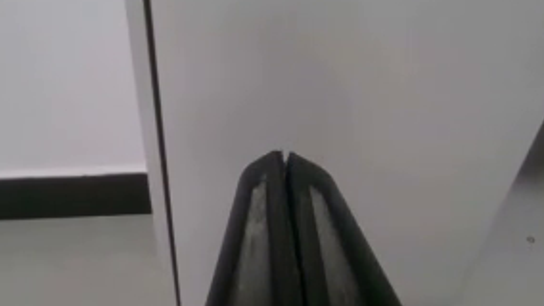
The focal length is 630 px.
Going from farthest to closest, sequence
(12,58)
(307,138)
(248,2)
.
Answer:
(12,58) → (307,138) → (248,2)

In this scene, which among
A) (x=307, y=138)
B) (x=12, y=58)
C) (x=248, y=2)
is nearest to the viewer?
(x=248, y=2)

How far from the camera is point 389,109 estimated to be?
327mm

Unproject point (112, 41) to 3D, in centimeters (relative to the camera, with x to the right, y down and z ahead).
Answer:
(-13.8, -9.5, 53.4)

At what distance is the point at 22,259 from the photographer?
62.3cm

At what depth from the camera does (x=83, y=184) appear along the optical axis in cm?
62.7

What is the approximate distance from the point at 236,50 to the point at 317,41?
0.037 m

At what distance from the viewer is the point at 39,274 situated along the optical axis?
61.4cm

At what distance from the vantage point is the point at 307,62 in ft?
0.983

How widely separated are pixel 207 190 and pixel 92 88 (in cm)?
25.9

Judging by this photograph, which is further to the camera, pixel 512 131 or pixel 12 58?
pixel 12 58

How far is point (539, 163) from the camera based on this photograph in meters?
0.593

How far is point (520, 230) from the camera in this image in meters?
0.545

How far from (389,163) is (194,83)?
122mm

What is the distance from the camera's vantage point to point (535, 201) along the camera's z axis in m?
0.564

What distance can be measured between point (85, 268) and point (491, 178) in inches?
16.40

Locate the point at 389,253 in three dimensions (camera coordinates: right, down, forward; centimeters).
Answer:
(7.6, 6.7, 41.6)

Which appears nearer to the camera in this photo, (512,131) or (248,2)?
(248,2)

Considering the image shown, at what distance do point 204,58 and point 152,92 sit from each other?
3.0 cm

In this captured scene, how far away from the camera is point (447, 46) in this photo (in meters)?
0.304

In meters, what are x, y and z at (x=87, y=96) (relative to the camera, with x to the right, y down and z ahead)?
(-0.171, -0.051, 0.567)

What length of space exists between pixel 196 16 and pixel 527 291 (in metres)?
0.379

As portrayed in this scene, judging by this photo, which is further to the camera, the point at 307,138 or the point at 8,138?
the point at 8,138
